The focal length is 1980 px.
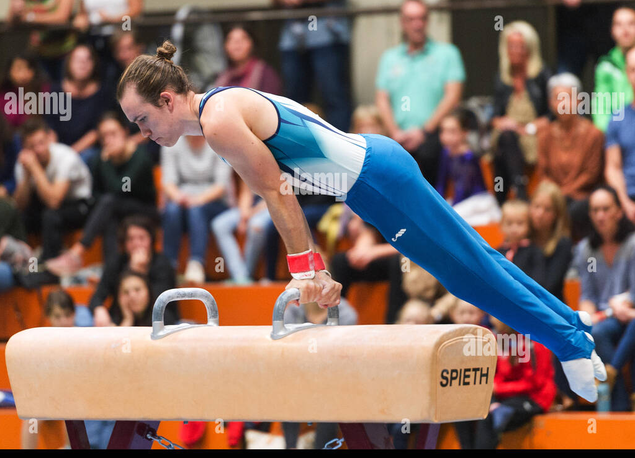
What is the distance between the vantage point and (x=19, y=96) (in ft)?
51.1

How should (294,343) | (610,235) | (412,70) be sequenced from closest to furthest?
1. (294,343)
2. (610,235)
3. (412,70)

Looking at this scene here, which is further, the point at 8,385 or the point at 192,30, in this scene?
the point at 192,30

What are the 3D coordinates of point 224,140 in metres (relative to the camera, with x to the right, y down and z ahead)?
(-0.31, -0.30, 6.61)

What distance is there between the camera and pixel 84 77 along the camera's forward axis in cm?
1534

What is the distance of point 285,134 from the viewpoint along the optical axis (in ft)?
22.6

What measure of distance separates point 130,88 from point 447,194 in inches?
281

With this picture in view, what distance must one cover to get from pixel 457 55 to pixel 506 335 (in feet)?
11.8

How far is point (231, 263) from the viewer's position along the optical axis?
1382 centimetres

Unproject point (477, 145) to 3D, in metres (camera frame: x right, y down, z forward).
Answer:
(1.17, -0.61, 14.39)

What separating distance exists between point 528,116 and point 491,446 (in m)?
3.96

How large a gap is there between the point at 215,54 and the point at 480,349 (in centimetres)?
926

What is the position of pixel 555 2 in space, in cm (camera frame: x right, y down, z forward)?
(170, -162, 1408)

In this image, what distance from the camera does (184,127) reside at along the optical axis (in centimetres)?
704

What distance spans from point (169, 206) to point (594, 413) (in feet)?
14.3

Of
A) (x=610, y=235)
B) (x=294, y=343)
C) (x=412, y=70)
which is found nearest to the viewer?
(x=294, y=343)

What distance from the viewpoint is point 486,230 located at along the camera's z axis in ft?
43.8

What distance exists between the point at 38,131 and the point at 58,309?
101 inches

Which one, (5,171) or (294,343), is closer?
(294,343)

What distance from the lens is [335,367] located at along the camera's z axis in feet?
21.3

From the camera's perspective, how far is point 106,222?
1401 cm

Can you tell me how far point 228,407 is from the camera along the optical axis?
6797 millimetres

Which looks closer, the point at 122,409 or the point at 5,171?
the point at 122,409
